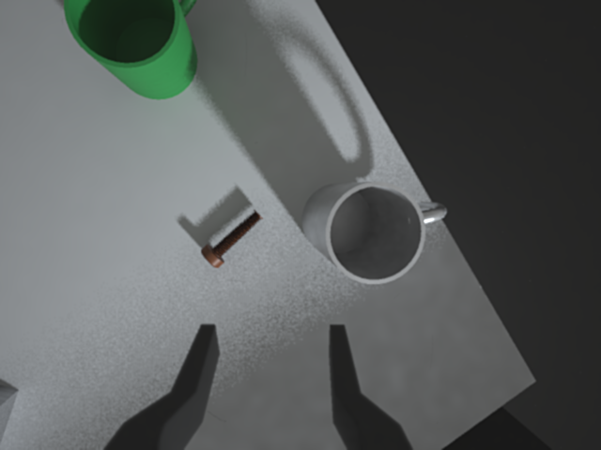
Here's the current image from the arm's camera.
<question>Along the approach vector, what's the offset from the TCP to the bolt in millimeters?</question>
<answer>215</answer>
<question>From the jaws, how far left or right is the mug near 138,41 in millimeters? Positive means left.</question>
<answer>134</answer>
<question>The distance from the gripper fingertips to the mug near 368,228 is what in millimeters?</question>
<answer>278</answer>
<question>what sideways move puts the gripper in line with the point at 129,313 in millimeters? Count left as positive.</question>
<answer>152</answer>
